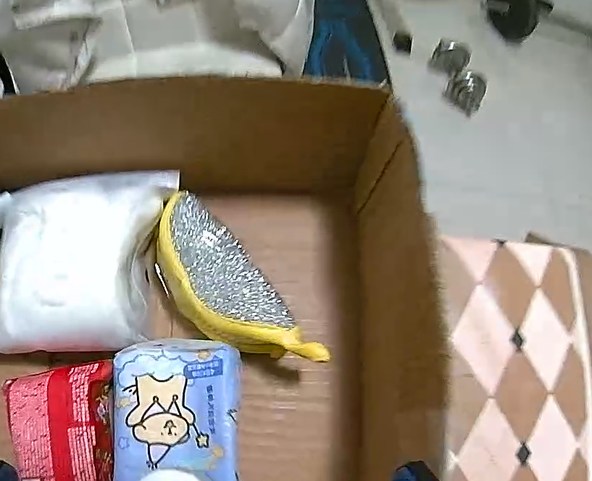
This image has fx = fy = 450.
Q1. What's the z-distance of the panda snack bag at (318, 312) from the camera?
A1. There isn't a panda snack bag in this view.

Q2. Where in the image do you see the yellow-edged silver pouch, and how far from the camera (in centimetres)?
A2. (222, 273), 24.7 centimeters

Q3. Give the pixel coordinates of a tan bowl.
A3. I don't see any tan bowl in this image.

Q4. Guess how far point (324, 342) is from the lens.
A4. 27.4 centimeters.

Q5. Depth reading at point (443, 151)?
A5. 133.6 centimeters.

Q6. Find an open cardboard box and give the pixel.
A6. (395, 295)

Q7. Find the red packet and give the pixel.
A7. (59, 432)

